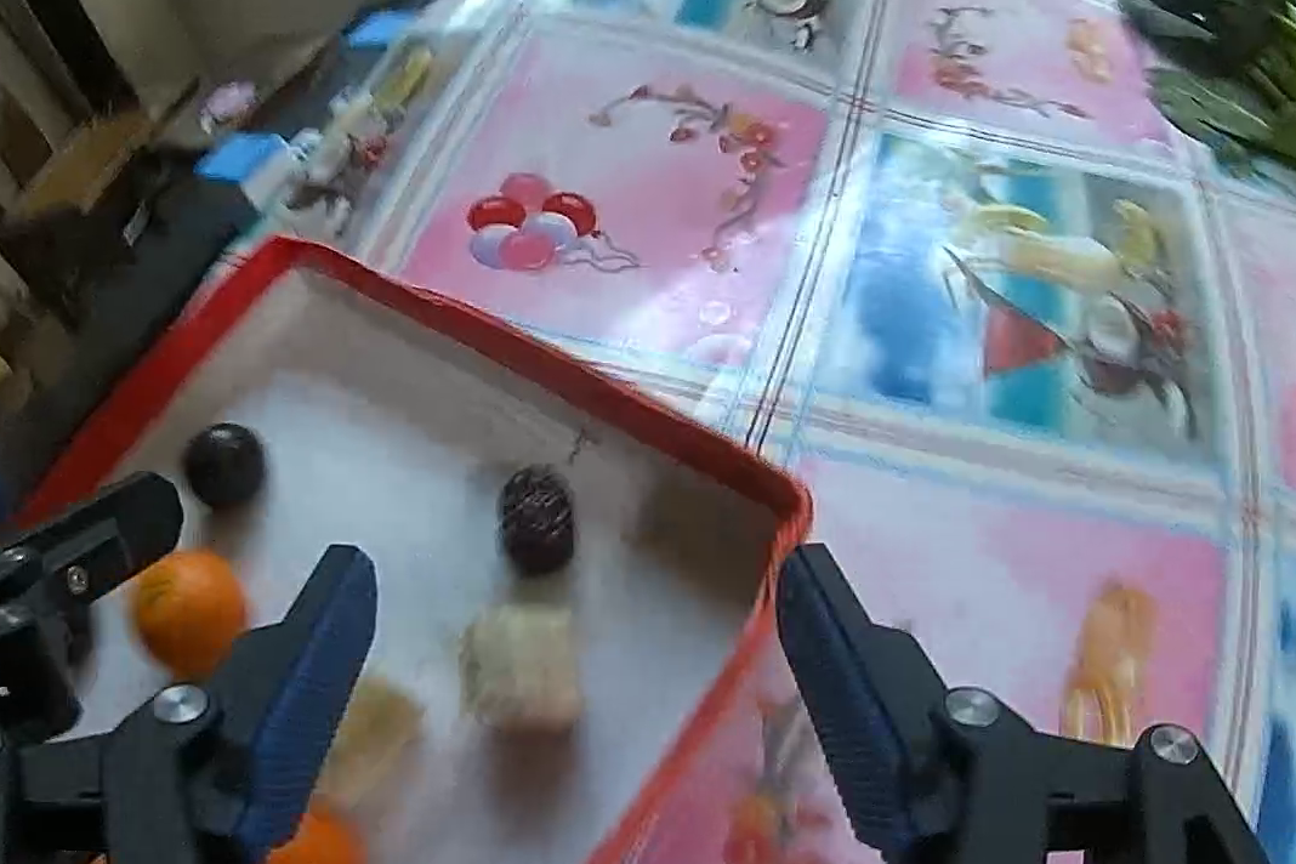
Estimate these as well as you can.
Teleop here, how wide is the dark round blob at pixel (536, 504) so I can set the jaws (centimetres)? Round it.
2cm
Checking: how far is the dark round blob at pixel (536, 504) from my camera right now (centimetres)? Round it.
Roughly 18cm from the viewpoint.
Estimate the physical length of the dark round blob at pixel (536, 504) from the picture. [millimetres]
About 27mm, I think.
